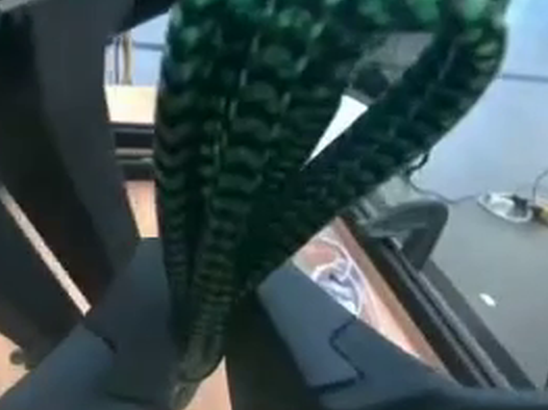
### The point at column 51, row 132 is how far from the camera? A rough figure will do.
13 cm

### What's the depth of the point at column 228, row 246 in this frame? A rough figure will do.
8 cm

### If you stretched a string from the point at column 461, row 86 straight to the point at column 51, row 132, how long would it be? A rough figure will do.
8 cm

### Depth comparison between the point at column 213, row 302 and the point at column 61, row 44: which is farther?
the point at column 61, row 44

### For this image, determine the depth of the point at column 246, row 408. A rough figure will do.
9 cm

